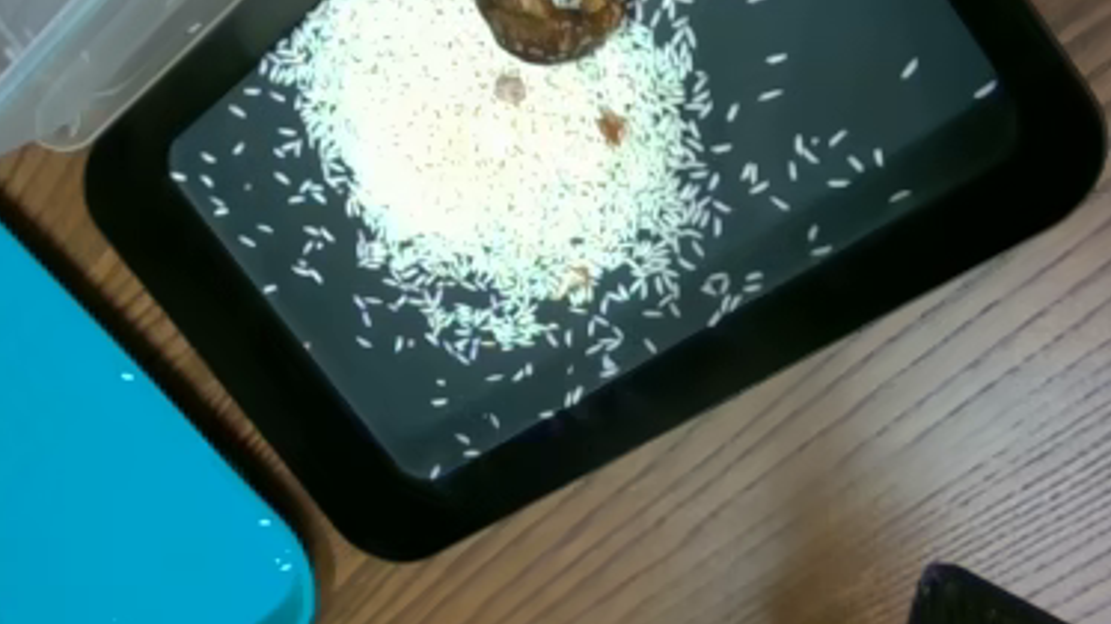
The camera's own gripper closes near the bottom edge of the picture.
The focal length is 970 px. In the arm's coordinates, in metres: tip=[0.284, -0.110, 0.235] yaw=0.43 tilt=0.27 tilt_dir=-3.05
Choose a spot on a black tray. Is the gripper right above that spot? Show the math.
Black tray: at (996, 170)
Going straight down, the gripper lands at: (630, 131)
Gap right in the picture ≈ 0.110 m
Gap up in the picture ≈ -0.005 m
Picture right, in the arm's axes = (cos(yaw), sin(yaw)) = (cos(0.43), sin(0.43)) = (0.909, 0.417)
Picture up, in the arm's axes = (-sin(yaw), cos(yaw)) = (-0.417, 0.909)
Move = gap right × picture right + gap up × picture up = 0.110 × (0.909, 0.417) + (-0.005) × (-0.417, 0.909) = (0.102, 0.041) m
New position = tip + move = (0.284, -0.110) + (0.102, 0.041) = (0.386, -0.069) m
Distance to move = √(0.102² + 0.041²) = 0.110 m
Lined up (within 0.02 m)? 0.110 ≥ 0.02, so no
